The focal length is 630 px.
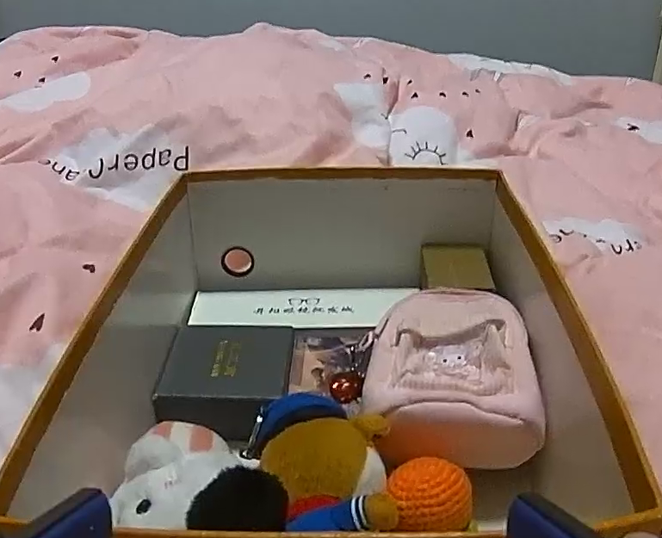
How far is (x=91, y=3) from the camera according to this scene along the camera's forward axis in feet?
6.570

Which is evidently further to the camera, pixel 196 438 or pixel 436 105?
pixel 436 105

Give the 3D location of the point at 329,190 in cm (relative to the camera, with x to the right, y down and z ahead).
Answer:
(-0.1, -5.4, 44.1)

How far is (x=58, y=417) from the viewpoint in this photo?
0.237 m

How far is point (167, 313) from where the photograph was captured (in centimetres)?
39.3

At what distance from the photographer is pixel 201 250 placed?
45.7cm

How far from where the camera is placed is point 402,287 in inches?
18.42

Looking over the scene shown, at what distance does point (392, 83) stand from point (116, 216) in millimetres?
410

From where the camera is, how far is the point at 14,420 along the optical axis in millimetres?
333

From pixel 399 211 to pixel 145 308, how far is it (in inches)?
7.42

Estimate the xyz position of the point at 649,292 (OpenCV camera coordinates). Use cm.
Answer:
(20.0, 1.1, 37.0)

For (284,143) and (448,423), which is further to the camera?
(284,143)

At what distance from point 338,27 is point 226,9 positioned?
379 mm

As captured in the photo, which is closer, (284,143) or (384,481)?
(384,481)

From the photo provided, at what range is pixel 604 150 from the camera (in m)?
0.829

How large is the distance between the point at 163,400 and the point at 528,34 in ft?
6.836

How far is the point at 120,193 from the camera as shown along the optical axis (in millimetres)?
622

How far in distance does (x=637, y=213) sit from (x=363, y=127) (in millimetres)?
316

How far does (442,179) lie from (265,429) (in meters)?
0.222

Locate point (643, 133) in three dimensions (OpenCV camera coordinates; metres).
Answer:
(0.495, -0.224, 0.923)

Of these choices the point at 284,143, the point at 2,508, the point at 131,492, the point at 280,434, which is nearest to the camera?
the point at 2,508

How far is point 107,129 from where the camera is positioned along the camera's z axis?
662 millimetres

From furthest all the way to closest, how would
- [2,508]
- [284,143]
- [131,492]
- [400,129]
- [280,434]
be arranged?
[400,129]
[284,143]
[280,434]
[131,492]
[2,508]
